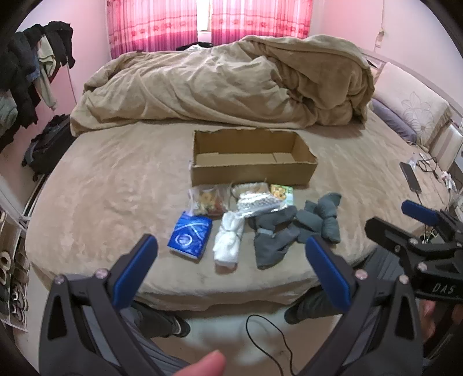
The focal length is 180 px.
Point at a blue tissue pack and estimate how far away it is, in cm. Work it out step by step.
Position in the image: (189, 236)
Edges: (173, 227), (207, 241)
Size in pixels = sqrt((207 - 173)^2 + (241 - 227)^2) = 37 px
Real size ≈ 6.1 cm
Distance = focal length * real size / size in pixels = 180 * 6.1 / 37 = 29.7 cm
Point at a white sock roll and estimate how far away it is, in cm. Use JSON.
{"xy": [229, 240], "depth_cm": 26.1}
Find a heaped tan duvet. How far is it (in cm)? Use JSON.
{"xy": [231, 84], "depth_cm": 48.3}
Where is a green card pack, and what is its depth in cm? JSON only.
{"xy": [282, 193], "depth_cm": 33.3}
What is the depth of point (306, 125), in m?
0.58
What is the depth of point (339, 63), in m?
0.35
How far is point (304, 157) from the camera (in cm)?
38.4
